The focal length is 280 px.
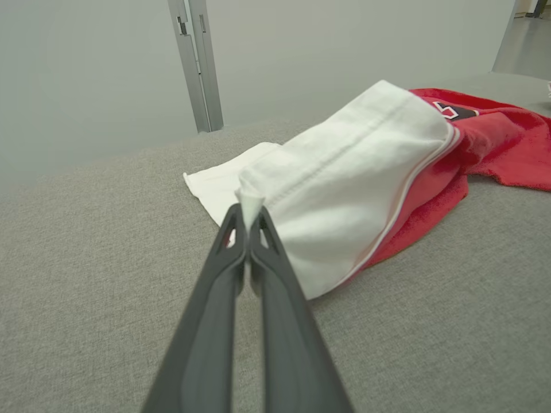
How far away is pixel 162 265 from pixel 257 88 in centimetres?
62.2

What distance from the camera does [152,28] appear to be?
21.77 inches

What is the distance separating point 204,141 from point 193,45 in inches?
13.97

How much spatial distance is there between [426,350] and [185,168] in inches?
11.00

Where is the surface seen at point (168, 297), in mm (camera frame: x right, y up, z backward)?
(-76, -66, -195)

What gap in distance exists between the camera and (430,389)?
16.4cm

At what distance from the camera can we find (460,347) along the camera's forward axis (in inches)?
7.06

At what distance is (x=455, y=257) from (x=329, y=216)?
13.8cm

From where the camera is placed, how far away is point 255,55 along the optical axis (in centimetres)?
67.5

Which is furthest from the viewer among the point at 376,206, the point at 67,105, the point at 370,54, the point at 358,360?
the point at 370,54

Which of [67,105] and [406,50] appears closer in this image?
[67,105]

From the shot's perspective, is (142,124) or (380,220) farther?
(142,124)

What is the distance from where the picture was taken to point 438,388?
0.164 metres

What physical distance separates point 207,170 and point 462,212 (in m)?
0.243

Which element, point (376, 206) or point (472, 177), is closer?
point (376, 206)

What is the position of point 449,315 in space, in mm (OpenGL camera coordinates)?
(109, -69, -192)

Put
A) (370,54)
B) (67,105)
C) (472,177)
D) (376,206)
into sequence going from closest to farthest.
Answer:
1. (376,206)
2. (472,177)
3. (67,105)
4. (370,54)

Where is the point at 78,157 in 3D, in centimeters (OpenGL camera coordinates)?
(-48.6, 12.1, -63.3)

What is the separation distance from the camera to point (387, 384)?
0.165 metres

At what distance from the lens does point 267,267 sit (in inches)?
3.01

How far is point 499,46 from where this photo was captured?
98.2 centimetres

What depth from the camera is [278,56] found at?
2.295 feet

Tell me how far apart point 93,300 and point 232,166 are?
0.609ft
